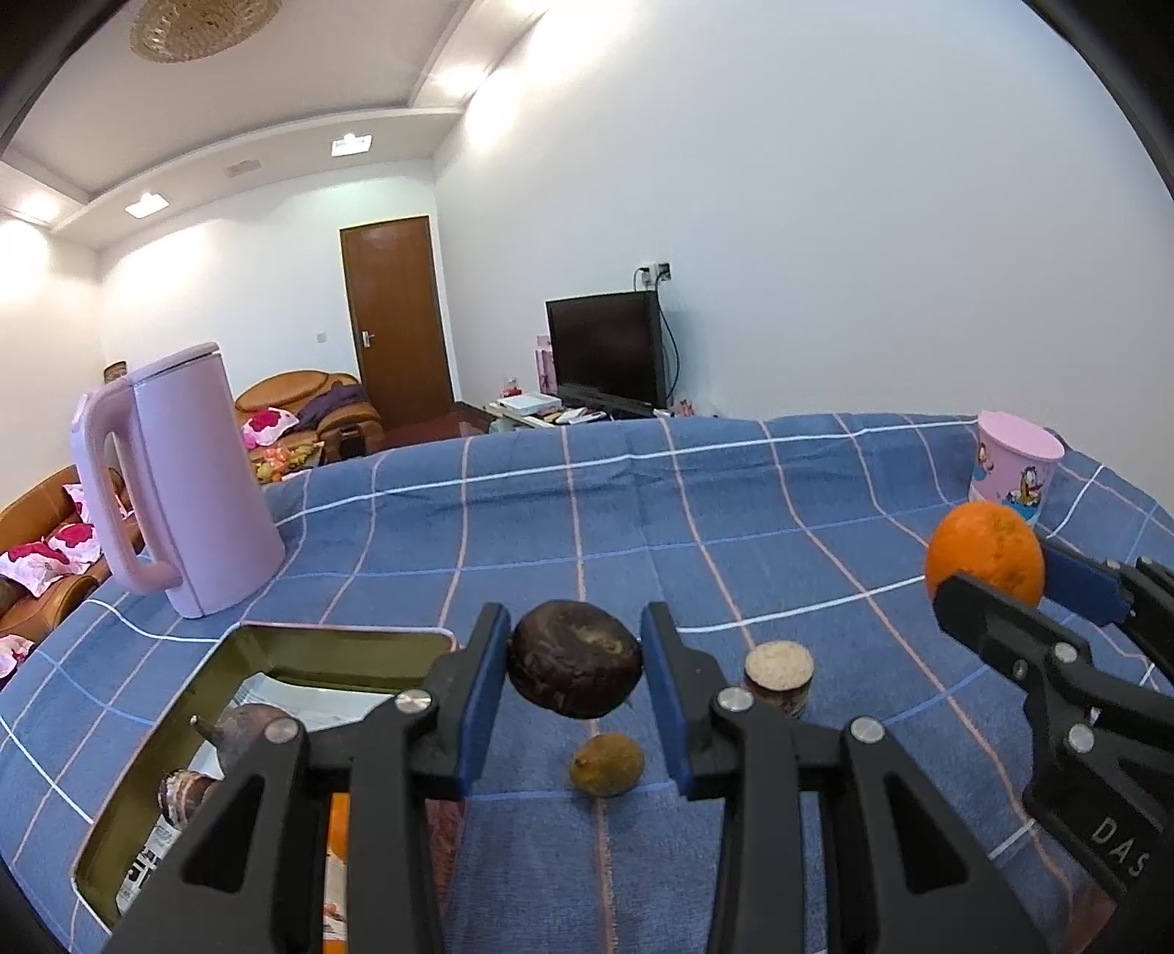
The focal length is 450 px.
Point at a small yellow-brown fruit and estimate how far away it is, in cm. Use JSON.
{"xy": [609, 763], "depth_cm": 14.5}
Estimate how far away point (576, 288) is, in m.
2.03
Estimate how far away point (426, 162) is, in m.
3.27
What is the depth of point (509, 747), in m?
0.18
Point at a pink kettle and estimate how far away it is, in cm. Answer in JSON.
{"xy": [197, 498], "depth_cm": 26.1}
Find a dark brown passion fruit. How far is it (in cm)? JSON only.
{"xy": [572, 660], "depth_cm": 10.5}
